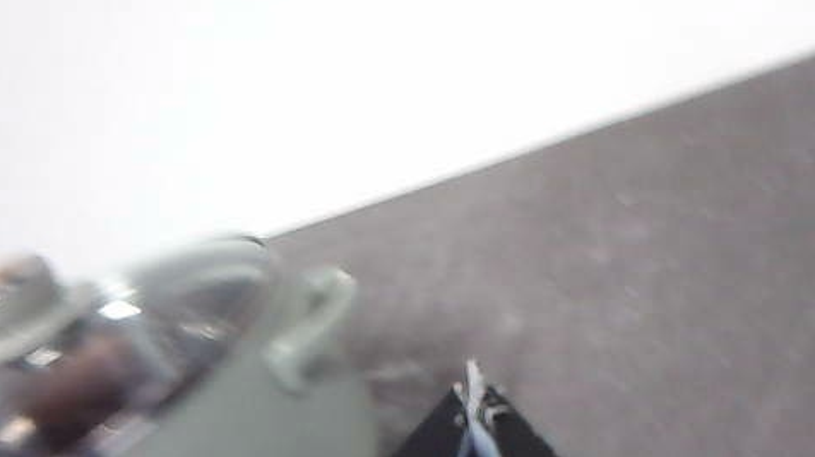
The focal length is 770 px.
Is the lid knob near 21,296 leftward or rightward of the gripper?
My answer: left.

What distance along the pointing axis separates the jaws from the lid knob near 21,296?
Estimated 22.2 cm.

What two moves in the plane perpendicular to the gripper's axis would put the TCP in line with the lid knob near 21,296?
Move 21.5 cm to the left and 7.9 cm down.

